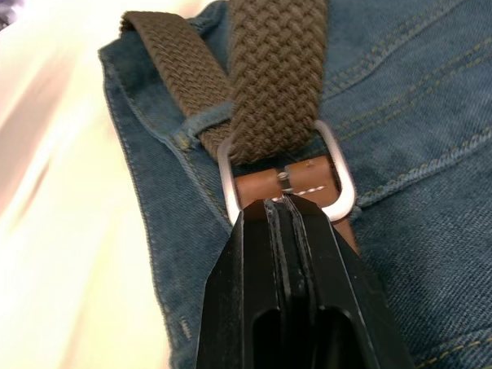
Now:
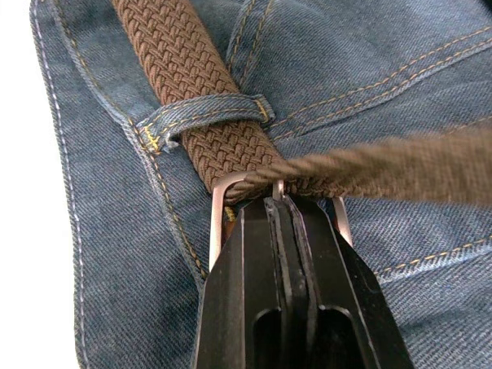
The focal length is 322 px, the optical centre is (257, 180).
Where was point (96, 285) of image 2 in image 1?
[165, 253]
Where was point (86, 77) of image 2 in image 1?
[143, 122]
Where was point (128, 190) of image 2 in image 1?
[179, 186]
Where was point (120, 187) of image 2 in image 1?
[174, 186]
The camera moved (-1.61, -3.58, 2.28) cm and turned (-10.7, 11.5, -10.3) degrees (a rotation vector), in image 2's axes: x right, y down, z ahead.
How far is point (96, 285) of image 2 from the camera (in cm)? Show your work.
In image 1: (165, 253)
Lens distortion: small
Without the rotation = (165, 253) rotated by (10.7, -11.5, 10.3) degrees = (86, 171)
Shift in y = 171 - 285 = -114 px
Pixels from centre = 171 - 180 = -9 px
Depth = (focal length × move down - pixels from centre × move ahead) / shift = (322 × (-3.58) - (-9) × 2.28) / (-114) = (-1152.76 - (-20.52)) / (-114) = -1132.24 / (-114) = 9.9 cm
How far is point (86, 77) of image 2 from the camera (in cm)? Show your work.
In image 1: (143, 122)
Lens distortion: small
Without the rotation = (143, 122) rotated by (10.7, -11.5, 10.3) degrees = (74, 18)
Shift in y = 18 - 77 = -59 px
Pixels from centre = 18 - 180 = -162 px
Depth = (focal length × move down - pixels from centre × move ahead) / shift = (322 × (-3.58) - (-162) × 2.28) / (-59) = (-1152.76 - (-369.36)) / (-59) = -783.4 / (-59) = 13.3 cm
